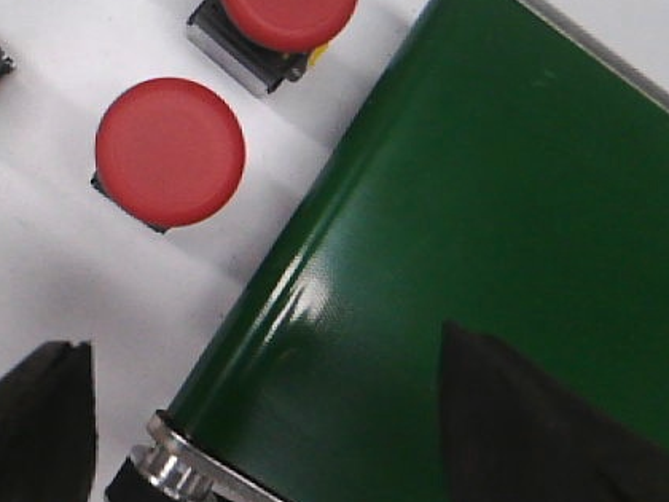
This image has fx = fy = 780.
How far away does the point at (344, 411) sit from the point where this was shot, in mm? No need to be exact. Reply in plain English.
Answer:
Maybe 217 mm.
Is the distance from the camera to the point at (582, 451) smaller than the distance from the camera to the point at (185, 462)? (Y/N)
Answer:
Y.
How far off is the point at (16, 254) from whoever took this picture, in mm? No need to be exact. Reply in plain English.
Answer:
258 mm from the camera.
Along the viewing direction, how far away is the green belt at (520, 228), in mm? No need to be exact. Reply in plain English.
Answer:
It's roughly 230 mm from the lens.
